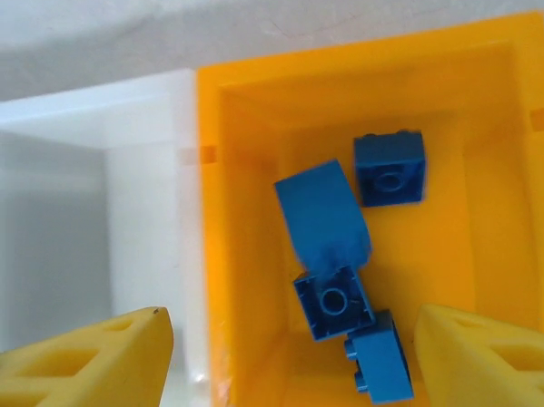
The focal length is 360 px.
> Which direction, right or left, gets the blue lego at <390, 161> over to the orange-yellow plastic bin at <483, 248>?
Right
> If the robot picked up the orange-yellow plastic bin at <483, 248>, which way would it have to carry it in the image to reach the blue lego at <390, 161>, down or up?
Up
